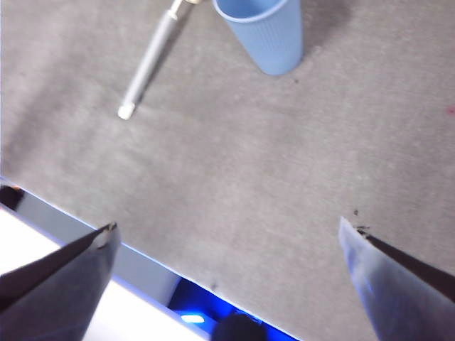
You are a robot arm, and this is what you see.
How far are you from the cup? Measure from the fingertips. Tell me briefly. 23.0 cm from the fingertips.
